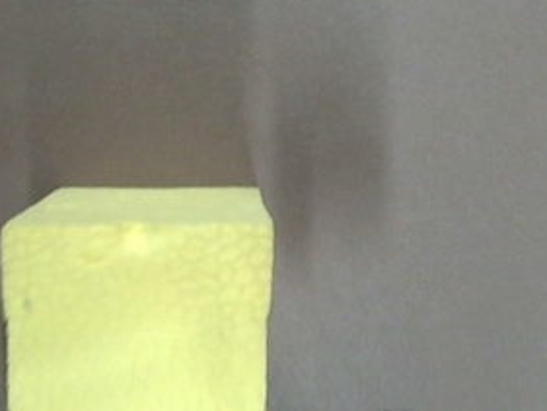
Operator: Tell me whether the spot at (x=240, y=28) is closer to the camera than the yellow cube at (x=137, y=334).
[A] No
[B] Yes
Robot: A
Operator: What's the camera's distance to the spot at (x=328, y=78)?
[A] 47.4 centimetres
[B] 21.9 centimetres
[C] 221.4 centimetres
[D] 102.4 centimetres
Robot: B
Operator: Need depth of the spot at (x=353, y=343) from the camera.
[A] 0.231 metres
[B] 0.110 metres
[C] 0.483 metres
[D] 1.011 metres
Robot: A
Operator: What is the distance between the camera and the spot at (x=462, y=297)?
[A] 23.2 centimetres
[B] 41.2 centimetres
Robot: A
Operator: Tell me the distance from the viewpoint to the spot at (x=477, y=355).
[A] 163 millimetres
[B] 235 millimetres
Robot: B
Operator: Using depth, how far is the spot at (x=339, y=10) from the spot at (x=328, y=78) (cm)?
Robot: 2.0 centimetres.
